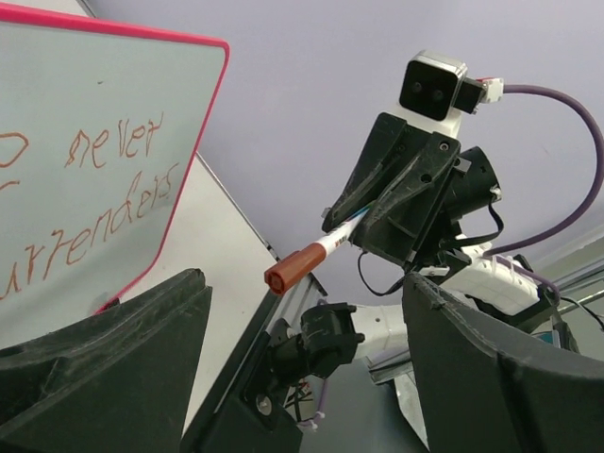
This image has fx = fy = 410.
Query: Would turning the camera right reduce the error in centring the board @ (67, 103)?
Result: no
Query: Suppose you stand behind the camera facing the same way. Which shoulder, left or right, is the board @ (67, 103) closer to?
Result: left
